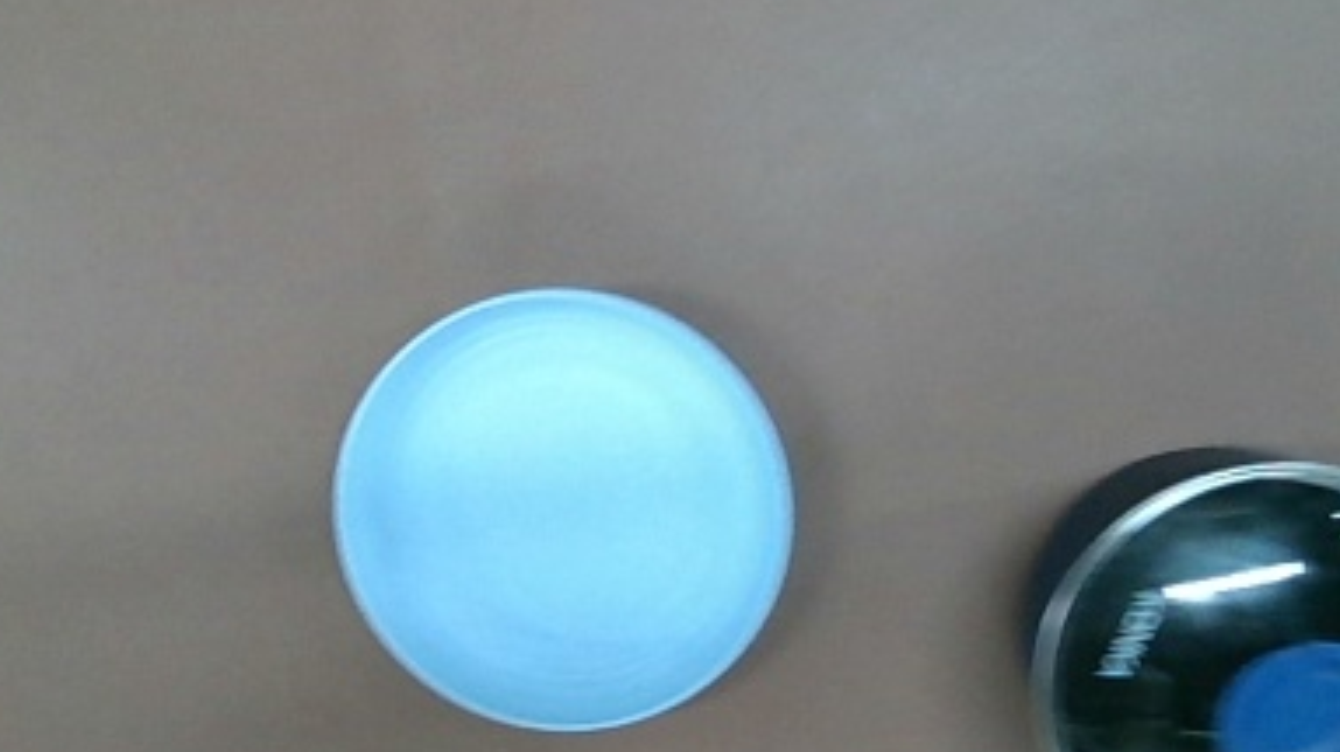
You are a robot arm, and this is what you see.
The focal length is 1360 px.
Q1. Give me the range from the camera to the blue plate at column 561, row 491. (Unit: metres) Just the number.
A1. 0.610

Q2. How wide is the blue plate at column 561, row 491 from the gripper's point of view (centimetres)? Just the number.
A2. 20.1

